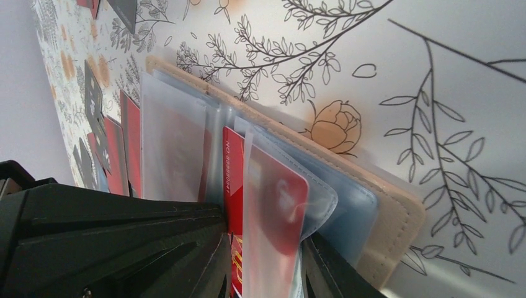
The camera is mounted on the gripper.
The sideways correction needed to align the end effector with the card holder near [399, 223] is 4 centimeters to the right.
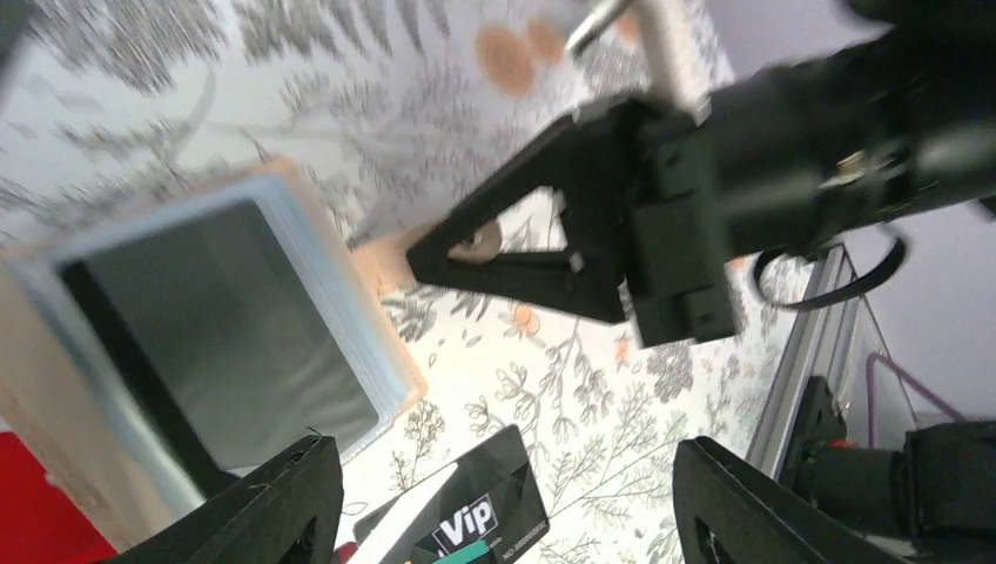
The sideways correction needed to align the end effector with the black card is 1 centimeter to the left.
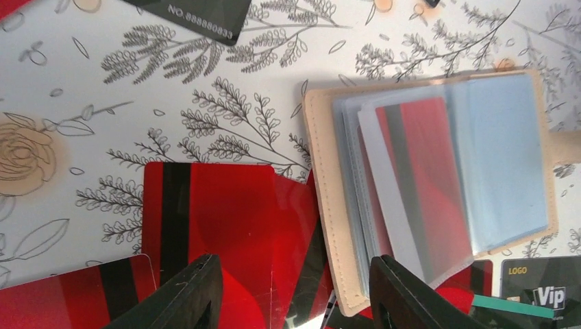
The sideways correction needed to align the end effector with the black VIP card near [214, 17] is 4 centimeters to the left.
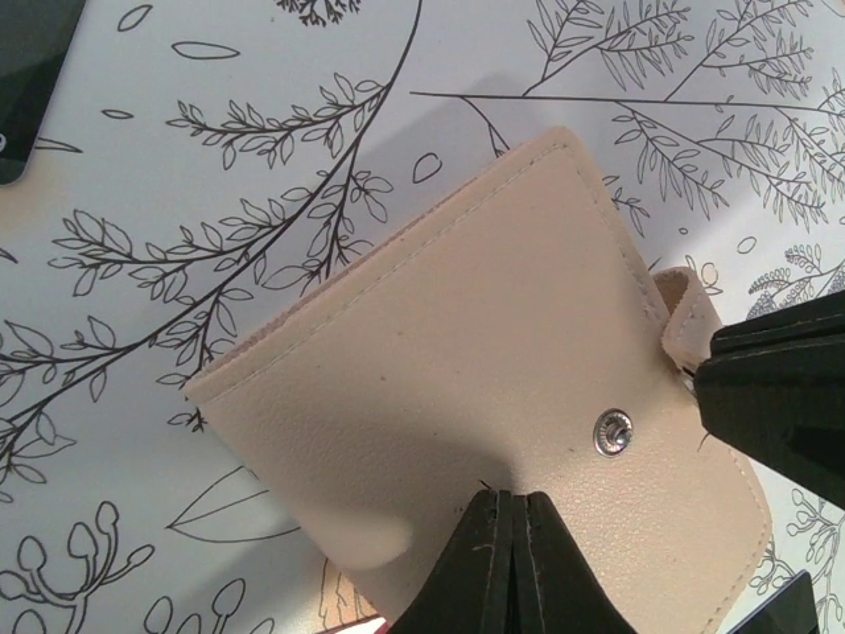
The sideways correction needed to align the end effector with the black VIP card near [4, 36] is 7 centimeters to the left.
